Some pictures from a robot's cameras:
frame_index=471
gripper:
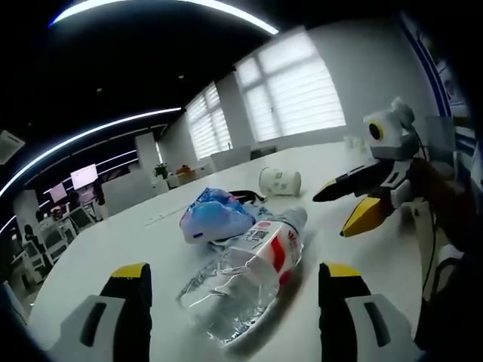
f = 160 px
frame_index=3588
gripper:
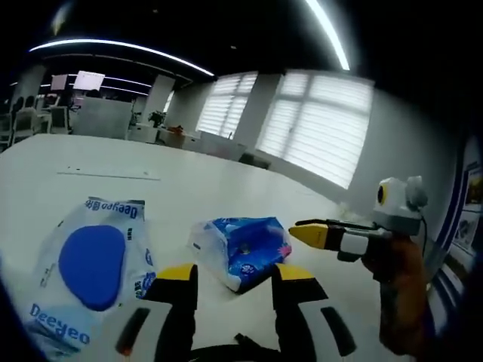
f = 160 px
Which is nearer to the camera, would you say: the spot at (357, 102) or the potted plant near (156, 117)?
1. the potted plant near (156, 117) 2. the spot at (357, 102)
2
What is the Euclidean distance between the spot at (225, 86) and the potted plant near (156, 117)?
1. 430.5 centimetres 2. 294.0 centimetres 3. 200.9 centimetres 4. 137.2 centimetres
3
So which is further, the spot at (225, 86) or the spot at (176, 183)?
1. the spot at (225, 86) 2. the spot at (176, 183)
1
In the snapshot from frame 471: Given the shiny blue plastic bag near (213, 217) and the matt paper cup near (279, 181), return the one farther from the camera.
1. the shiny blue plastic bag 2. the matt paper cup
2
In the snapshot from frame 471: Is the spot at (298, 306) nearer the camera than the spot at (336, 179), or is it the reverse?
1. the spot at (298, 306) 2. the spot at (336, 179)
1
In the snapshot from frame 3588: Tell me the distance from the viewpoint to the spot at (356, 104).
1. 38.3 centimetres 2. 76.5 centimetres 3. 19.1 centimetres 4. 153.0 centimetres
4
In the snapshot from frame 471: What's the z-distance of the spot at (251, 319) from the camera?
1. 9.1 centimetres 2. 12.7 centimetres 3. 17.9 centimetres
1
